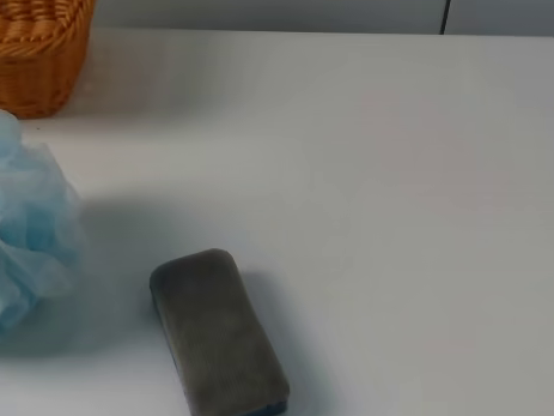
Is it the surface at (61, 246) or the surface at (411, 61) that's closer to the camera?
the surface at (61, 246)
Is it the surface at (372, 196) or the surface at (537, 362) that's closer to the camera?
the surface at (537, 362)
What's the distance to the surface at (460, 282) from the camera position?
45.4 cm
